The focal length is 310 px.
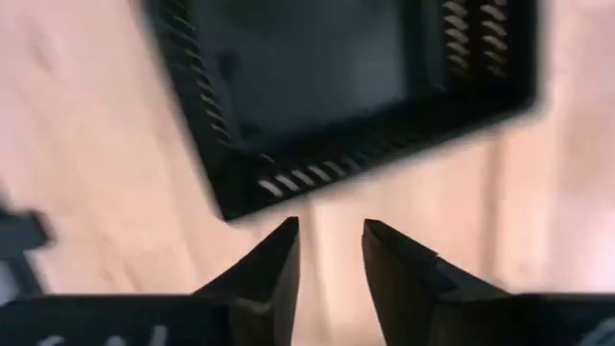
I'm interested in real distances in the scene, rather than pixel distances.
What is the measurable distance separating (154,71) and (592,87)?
0.288 m

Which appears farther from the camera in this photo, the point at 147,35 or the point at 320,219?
the point at 320,219

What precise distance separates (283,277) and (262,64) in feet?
0.487

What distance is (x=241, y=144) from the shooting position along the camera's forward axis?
20.0 centimetres

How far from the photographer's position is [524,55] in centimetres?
18.9

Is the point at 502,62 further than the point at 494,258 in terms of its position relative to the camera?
No

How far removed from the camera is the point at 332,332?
0.257 metres

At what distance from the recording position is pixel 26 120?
0.183m

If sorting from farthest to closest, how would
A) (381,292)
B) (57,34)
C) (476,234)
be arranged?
(476,234)
(57,34)
(381,292)

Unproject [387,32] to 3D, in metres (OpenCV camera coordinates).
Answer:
(0.050, -0.087, 0.189)

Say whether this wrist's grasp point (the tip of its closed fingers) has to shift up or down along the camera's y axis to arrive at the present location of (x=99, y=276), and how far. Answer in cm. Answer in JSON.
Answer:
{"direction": "down", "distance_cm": 5.4}

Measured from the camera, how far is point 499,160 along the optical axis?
0.223m

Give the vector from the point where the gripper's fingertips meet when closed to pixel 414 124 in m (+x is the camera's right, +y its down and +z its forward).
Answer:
(0.057, -0.050, 0.086)

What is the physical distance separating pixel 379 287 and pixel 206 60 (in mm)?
159

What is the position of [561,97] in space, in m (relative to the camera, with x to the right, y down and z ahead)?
(0.176, -0.053, 0.213)

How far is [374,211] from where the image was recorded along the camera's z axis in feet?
0.739

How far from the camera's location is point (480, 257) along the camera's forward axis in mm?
248

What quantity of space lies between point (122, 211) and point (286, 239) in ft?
0.553

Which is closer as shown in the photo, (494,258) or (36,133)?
(36,133)

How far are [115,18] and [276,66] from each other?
92mm

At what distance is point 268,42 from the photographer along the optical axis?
0.184m

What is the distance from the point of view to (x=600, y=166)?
233 mm

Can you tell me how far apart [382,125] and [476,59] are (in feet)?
0.234

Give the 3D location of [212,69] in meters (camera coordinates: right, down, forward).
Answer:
(-0.055, -0.062, 0.185)

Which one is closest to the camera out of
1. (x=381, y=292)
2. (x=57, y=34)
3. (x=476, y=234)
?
(x=381, y=292)

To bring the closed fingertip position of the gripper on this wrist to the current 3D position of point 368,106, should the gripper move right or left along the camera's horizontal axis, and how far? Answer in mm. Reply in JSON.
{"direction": "right", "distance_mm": 30}

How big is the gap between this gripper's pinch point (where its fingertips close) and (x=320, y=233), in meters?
0.120
